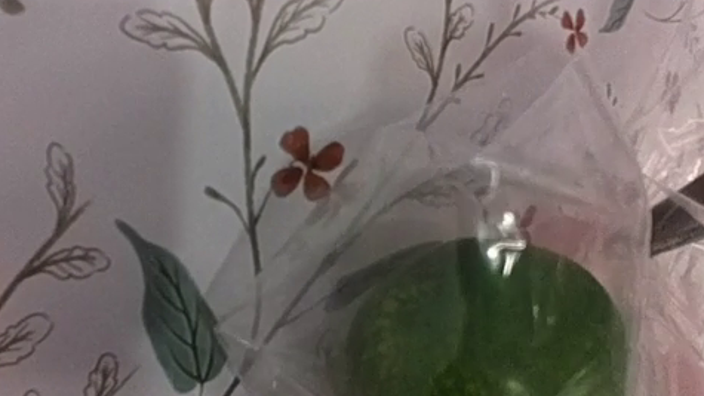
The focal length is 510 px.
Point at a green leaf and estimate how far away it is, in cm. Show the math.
Location: (180, 322)
Edges: (142, 311), (198, 289)
Size in the image = sqrt((198 - 142)^2 + (311 - 289)^2) = 60 px
Actual size ≈ 1.0 cm
Distance = focal length * actual size / size in the image = 510 * 1.0 / 60 = 8.5 cm
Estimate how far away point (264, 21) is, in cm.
7.9
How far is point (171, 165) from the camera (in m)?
0.078
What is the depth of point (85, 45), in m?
0.067
